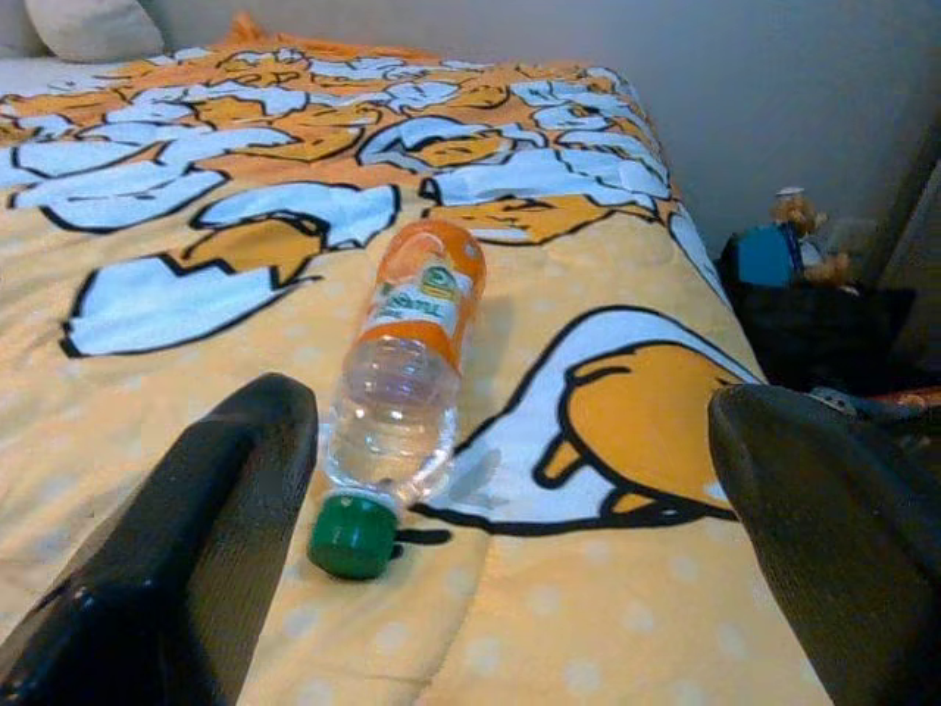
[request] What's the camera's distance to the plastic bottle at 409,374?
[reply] Roughly 24.7 cm.
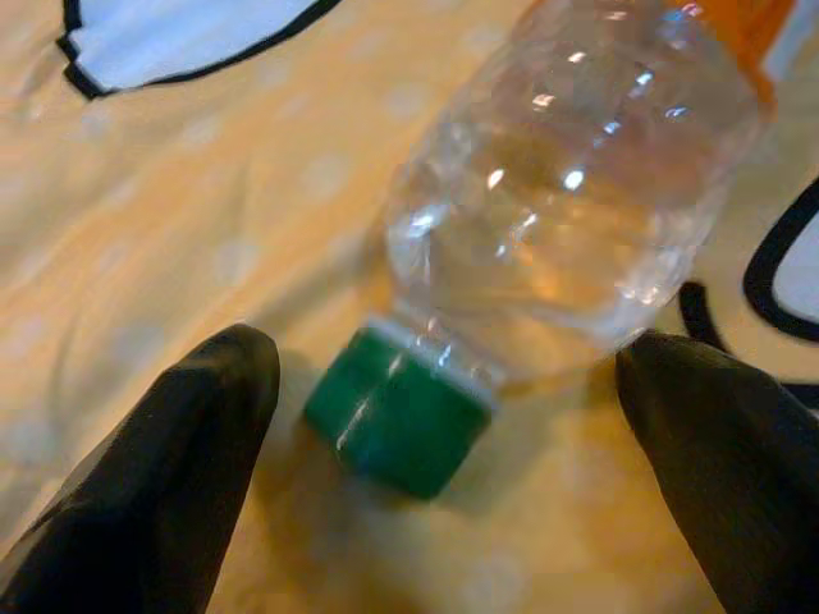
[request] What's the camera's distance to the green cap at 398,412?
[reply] Roughly 8.9 cm.
